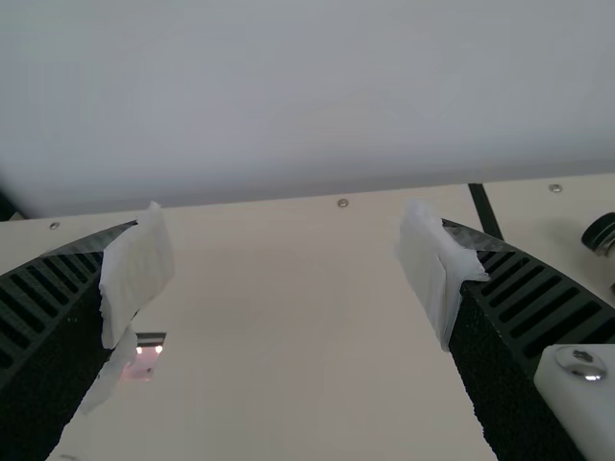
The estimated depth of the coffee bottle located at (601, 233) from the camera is 13.5 inches.
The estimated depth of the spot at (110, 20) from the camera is 16.3 inches.
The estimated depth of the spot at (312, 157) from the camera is 20.6 inches.
